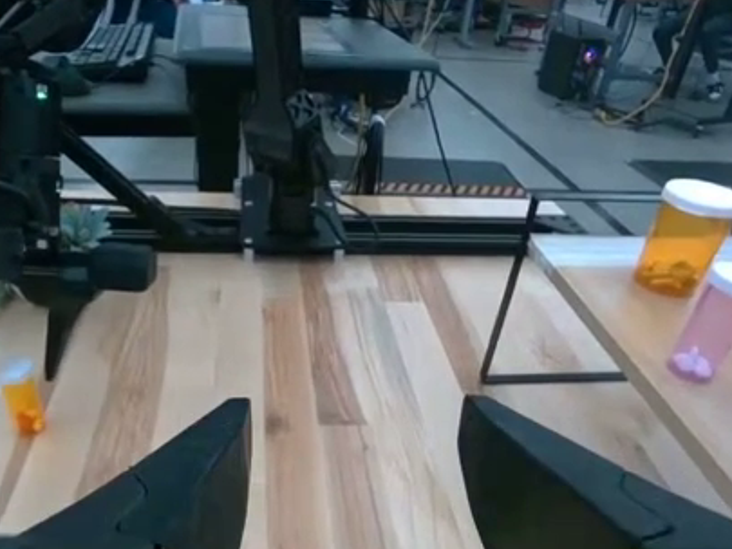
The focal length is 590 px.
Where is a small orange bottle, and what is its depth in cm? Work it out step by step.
Pixel: (702, 208)
Edge pixels: (658, 291), (711, 184)
Apparent size = sqrt((711 - 658)^2 + (291 - 184)^2) = 119 px
Physical size ≈ 7.3 cm
Depth = focal length * physical size / apparent size = 590 * 7.3 / 119 = 36.2 cm
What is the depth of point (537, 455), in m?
0.079
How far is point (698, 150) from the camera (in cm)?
377.6
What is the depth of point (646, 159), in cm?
357.4
